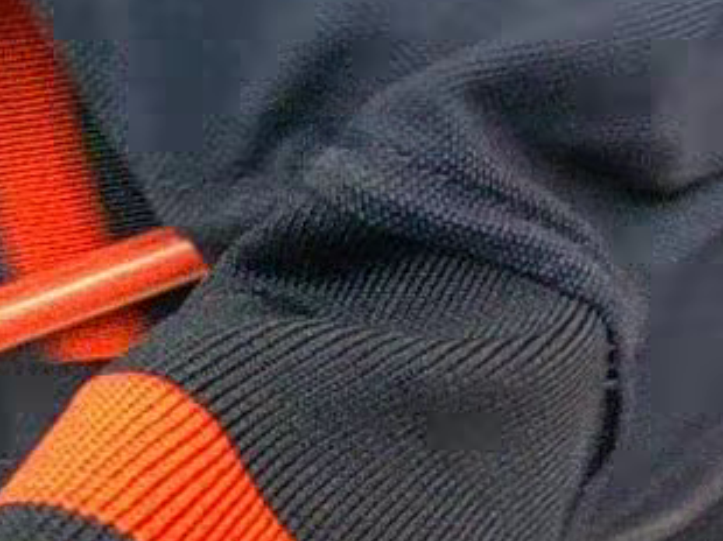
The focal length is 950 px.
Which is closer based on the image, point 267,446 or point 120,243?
point 267,446

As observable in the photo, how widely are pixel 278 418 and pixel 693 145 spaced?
51mm

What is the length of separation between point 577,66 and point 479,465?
35 mm

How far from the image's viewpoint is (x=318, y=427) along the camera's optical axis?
0.07 meters

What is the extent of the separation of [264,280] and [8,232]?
0.156 feet

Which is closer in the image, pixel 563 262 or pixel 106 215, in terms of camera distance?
pixel 563 262

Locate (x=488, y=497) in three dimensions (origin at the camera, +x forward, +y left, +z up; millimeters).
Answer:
(76, -10, -19)

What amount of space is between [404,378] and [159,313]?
0.04 meters

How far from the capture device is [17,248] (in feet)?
0.37

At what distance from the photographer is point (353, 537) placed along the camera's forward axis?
0.07 meters

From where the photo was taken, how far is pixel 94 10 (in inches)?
3.51

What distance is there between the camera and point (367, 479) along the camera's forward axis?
6.8cm

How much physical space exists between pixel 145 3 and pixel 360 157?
0.090ft

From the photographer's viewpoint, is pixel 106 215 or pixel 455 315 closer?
pixel 455 315

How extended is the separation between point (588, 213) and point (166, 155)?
0.04 meters

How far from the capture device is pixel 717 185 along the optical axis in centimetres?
9.8

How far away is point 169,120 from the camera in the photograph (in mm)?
91

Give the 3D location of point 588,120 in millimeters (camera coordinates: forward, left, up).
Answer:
(82, -20, 13)

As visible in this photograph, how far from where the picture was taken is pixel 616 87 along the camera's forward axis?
82mm

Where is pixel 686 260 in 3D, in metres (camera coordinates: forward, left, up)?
(0.100, -0.035, 0.001)

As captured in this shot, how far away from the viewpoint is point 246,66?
0.09 meters
